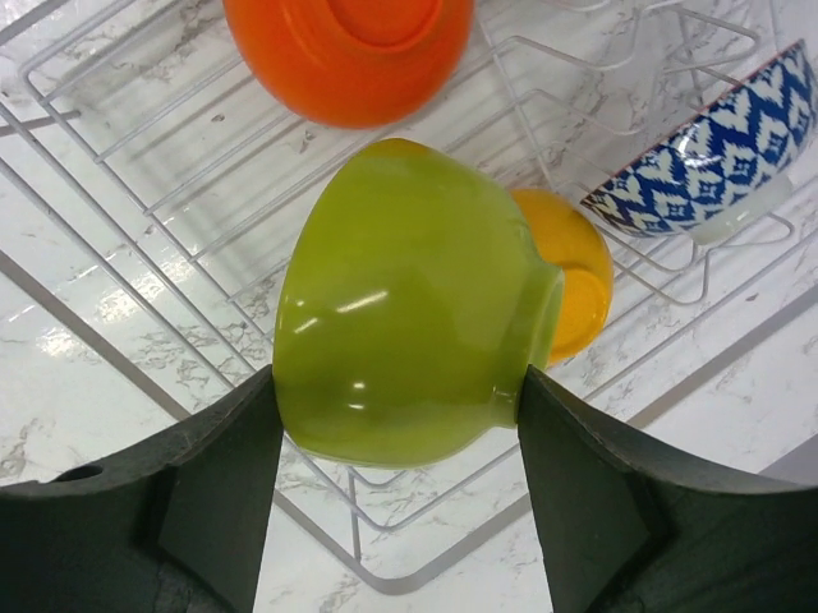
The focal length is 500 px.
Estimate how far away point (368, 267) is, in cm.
12.4
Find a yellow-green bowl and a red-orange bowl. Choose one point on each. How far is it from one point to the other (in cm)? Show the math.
Yellow-green bowl: pixel (409, 308), depth ≈ 12.4 cm
Red-orange bowl: pixel (352, 52), depth ≈ 18.9 cm
Offset in the image plane ≈ 9.9 cm
Depth offset = 18.9 - 12.4 = 6.5 cm
Straight-line distance = √(offset in the image plane² + depth offset²) = √(9.9² + 6.5²) = 11.8 cm
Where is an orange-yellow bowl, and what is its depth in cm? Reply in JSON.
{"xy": [578, 291], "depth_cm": 25.7}
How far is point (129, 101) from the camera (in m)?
0.241
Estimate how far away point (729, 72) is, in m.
0.328
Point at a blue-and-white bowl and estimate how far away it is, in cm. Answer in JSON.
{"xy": [716, 153], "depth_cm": 20.8}
